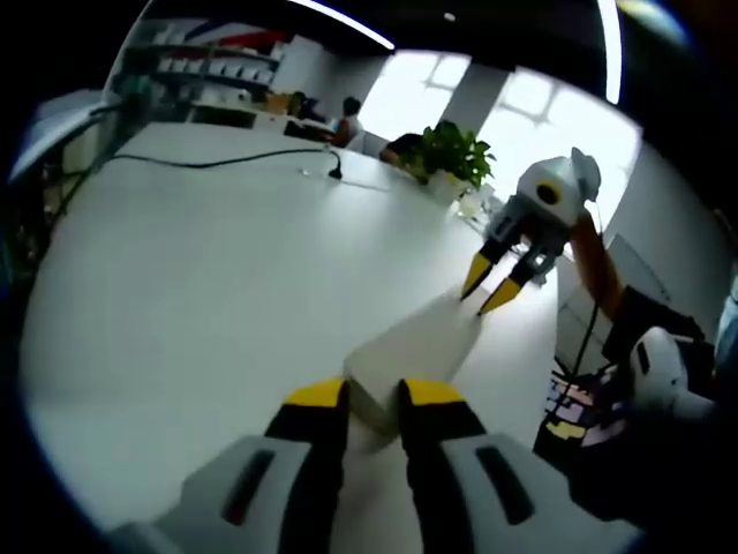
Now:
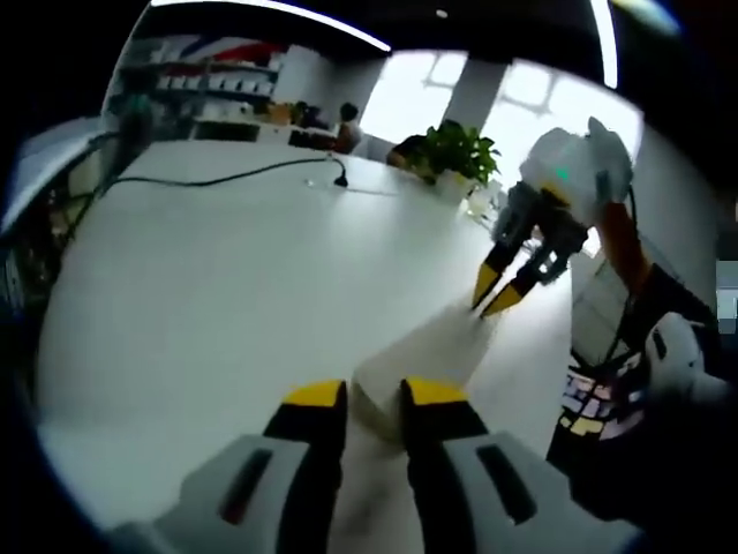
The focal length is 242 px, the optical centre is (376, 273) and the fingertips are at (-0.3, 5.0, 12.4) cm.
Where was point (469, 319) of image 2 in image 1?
[458, 315]
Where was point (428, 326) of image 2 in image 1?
[416, 318]
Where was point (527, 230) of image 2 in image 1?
[517, 233]
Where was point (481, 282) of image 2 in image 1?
[470, 278]
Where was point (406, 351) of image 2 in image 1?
[396, 342]
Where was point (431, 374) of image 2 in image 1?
[421, 367]
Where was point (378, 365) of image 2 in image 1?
[370, 355]
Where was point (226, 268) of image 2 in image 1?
[218, 250]
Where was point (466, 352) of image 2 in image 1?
[454, 347]
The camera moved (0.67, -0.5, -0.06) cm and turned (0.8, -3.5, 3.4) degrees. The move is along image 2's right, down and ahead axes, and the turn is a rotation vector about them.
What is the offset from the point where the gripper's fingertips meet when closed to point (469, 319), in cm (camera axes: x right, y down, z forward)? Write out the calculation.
Match in image 1: (458, 315)
Lens distortion: too large to triangulate
Depth by eye ≈ 22.9 cm
Right of the camera ≈ 9.4 cm
Down from the camera ≈ 4.6 cm
Offset = (right, down, depth) − fingertips = (9.4, 4.6, 22.9) − (-0.3, 5.0, 12.4) = (9.7, -0.4, 10.5) cm
Between the fingers? no
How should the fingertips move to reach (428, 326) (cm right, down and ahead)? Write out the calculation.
Match in image 1: (416, 318)
Lens distortion: small
With the camera's turn undone = (416, 318) rotated by (-0.8, 3.5, -3.4) degrees = (434, 319)
Parallax in y = 319 − 326 = -7 px, too small to triangulate
Depth by eye ≈ 19.1 cm
Right of the camera ≈ 4.2 cm
Down from the camera ≈ 4.3 cm
Offset = (right, down, depth) − fingertips = (4.2, 4.3, 19.1) − (-0.3, 5.0, 12.4) = (4.5, -0.7, 6.7) cm
Between the fingers? no
